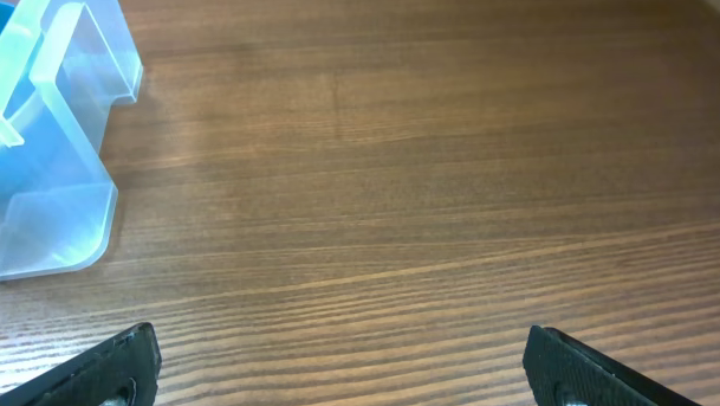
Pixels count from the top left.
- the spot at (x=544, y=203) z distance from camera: 0.307 meters
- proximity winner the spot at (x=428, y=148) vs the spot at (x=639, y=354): the spot at (x=639, y=354)
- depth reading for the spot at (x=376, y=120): 0.351 meters
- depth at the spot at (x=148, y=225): 0.283 meters
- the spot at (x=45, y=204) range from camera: 0.283 meters
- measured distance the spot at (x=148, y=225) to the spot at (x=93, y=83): 0.126 meters
